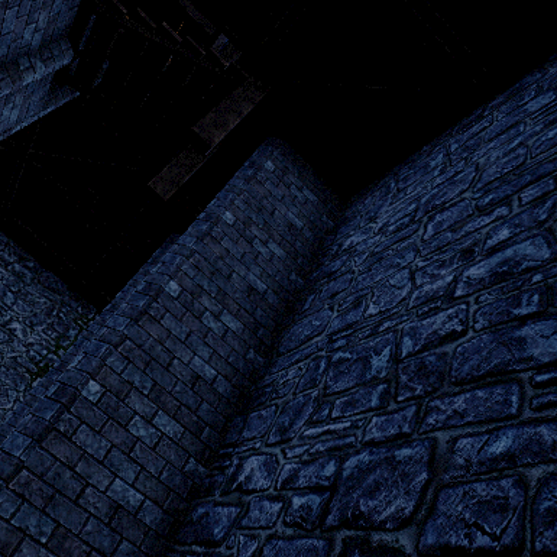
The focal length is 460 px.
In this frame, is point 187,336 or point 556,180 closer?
point 556,180

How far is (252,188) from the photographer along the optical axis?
280 inches

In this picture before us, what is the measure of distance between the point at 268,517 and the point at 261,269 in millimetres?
3488

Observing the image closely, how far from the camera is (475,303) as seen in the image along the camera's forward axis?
3.59m

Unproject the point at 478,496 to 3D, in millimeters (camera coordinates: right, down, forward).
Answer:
(1021, 1109, 2511)

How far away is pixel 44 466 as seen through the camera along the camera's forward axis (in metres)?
4.21

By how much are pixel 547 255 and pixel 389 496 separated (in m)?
1.97

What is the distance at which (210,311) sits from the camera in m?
5.85

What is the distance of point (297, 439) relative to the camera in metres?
4.19

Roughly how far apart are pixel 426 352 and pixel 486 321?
1.70ft

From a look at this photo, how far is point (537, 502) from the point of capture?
2.26 metres

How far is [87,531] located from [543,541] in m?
3.71

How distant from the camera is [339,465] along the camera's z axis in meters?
3.52

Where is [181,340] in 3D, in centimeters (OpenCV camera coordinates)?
(-114, 71, 546)

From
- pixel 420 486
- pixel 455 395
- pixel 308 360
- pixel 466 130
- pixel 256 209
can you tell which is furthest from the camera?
pixel 256 209

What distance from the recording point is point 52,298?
14.7m

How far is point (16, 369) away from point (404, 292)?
503 inches

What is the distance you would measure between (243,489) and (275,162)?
5.14 m

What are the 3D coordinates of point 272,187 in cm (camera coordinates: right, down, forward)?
(-10, -150, 741)

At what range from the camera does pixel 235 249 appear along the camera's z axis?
6.46m

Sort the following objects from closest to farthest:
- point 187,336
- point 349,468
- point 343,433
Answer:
1. point 349,468
2. point 343,433
3. point 187,336

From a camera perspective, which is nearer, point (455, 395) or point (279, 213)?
point (455, 395)

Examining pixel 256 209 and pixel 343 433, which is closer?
pixel 343 433
